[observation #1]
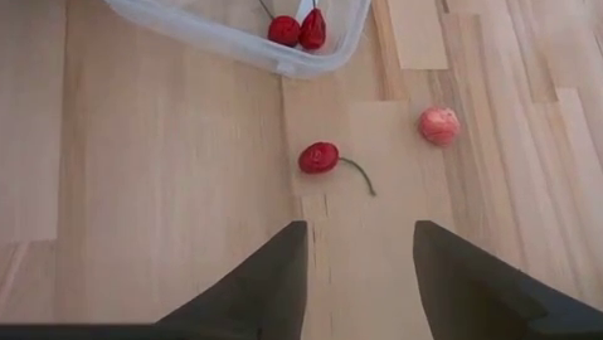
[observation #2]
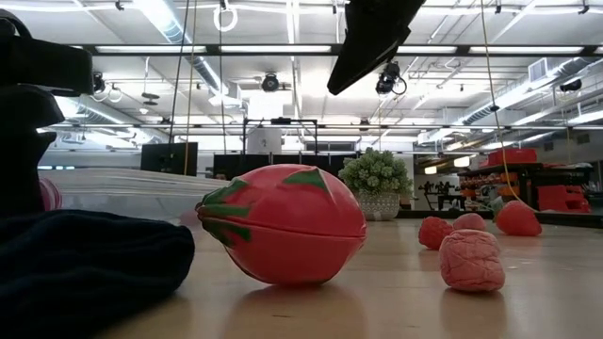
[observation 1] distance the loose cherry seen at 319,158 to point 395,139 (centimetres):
6.7
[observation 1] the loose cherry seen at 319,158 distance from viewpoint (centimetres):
26.0
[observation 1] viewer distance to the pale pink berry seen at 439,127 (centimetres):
28.5
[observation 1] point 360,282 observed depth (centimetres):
26.3
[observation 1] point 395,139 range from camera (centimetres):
29.3
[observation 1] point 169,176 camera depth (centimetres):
26.2
